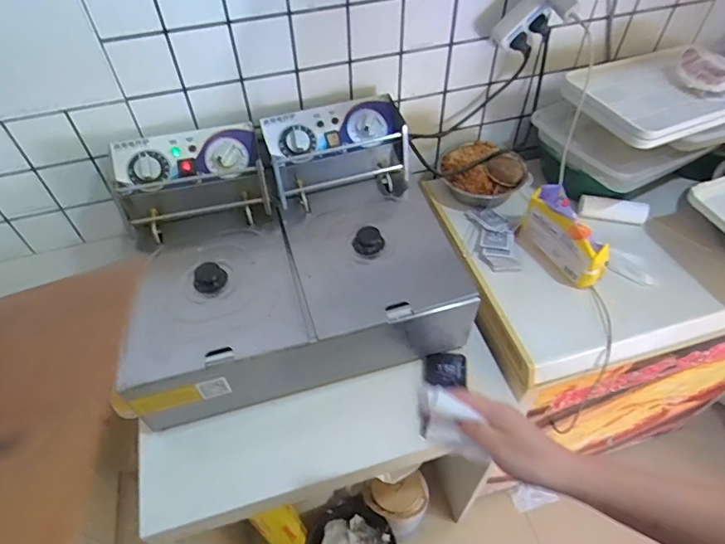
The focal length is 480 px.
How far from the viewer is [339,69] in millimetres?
841

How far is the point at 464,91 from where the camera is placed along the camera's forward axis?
911 millimetres

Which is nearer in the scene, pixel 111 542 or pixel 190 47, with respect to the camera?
pixel 190 47

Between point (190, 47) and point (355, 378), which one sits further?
point (355, 378)

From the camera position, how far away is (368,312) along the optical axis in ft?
2.583

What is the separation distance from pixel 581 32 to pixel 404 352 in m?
0.582

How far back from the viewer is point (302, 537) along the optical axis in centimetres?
111.9

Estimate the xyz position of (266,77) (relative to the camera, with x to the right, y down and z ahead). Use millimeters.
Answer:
(-163, -331, 820)

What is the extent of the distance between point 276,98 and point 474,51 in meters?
0.352

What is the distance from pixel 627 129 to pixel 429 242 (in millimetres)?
359

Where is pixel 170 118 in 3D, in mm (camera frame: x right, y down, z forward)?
(-335, -268, 839)

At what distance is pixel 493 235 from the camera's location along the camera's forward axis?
36.22 inches

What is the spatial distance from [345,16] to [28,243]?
745 millimetres

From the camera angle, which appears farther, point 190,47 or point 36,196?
point 36,196

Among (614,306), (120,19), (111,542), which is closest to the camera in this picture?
(120,19)

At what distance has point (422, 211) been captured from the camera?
2.914ft

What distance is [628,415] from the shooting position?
1.175 meters

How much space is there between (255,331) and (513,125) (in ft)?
2.167

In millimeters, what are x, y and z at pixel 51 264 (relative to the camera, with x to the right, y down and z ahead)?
(-645, -15, 997)

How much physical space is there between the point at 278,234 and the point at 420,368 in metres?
0.357

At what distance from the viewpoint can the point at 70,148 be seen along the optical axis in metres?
0.837

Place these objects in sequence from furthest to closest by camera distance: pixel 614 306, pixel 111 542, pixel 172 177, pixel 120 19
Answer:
1. pixel 111 542
2. pixel 614 306
3. pixel 172 177
4. pixel 120 19

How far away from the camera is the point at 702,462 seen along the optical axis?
1345 mm
